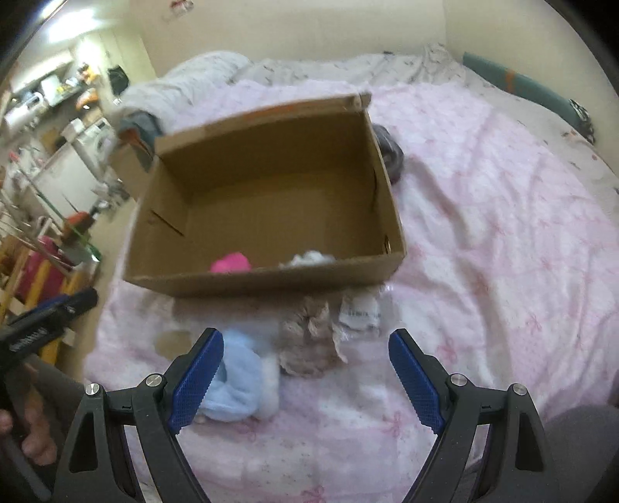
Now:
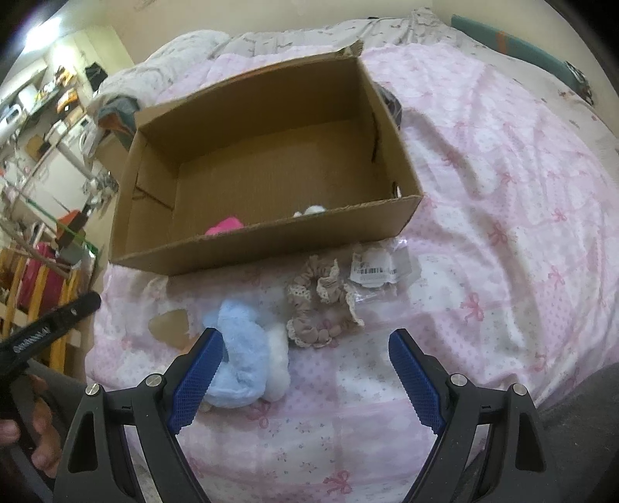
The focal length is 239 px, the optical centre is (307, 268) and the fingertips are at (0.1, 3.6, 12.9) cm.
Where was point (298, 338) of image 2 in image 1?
[289, 367]
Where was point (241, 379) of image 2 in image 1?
[236, 397]
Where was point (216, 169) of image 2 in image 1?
[227, 203]
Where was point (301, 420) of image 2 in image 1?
[285, 438]
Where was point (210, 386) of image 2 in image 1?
[207, 397]
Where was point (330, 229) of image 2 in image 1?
[324, 276]
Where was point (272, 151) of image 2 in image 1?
[280, 192]
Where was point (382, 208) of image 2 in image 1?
[370, 263]
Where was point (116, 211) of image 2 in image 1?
[132, 233]
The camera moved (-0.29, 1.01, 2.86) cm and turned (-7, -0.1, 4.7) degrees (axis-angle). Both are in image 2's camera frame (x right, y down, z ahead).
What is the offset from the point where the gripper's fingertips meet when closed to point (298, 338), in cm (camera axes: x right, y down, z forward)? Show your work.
Same point in image 1: (289, 367)
Lens distortion: small
With the camera's turn undone = (289, 367) rotated by (7, 0.1, -4.7) degrees = (297, 335)
Parallax in y = 335 - 338 = -3 px, too small to triangulate
Depth by eye ≈ 18.1 cm
Right of the camera ≈ -0.7 cm
Down from the camera ≈ 5.5 cm
Offset = (right, down, depth) - fingertips = (-0.7, 5.5, 18.1) - (0.1, 3.6, 12.9) = (-0.8, 1.9, 5.2) cm
If I closed now, would that point be between the fingertips? no
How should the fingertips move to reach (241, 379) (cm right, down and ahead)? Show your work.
Same point in image 1: (236, 397)
Lens distortion: too large to triangulate
Depth by eye ≈ 14.9 cm
Right of the camera ≈ -4.6 cm
Down from the camera ≈ 7.7 cm
Offset = (right, down, depth) - fingertips = (-4.6, 7.7, 14.9) - (0.1, 3.6, 12.9) = (-4.7, 4.1, 2.0) cm
If I closed now, would that point be between the fingertips? no
